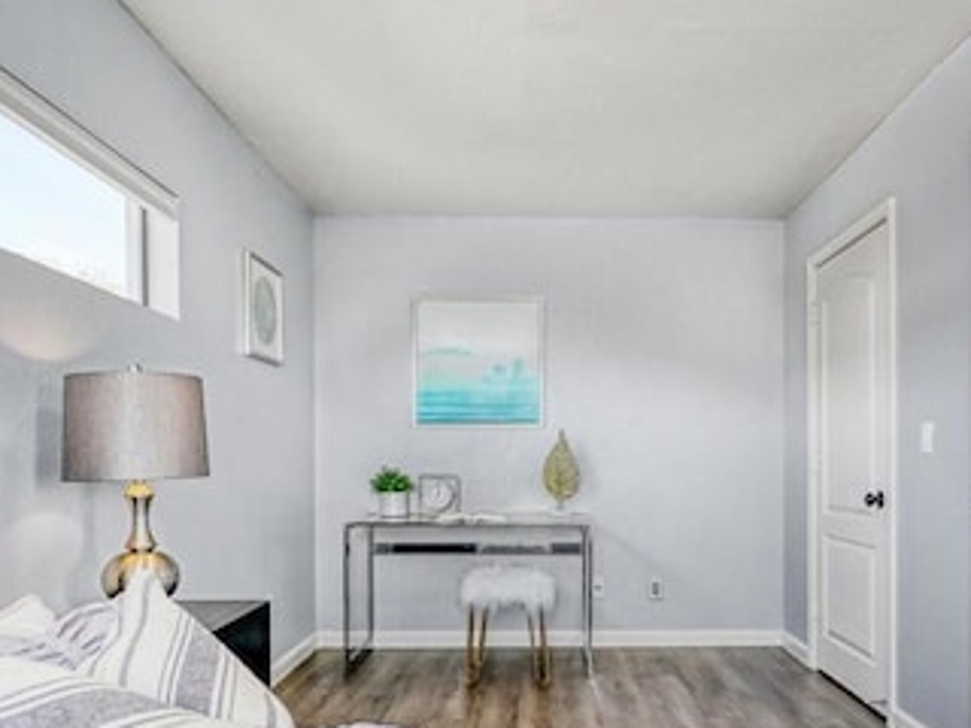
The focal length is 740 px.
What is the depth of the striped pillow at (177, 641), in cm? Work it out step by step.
Edges: (132, 576), (293, 727)
Actual size ≈ 28.0 cm
Apparent size = √((293 - 132)² + (727 - 576)²) = 221 px
Distance from the camera = focal length · actual size / apparent size = 740 · 28.0 / 221 = 93.8 cm
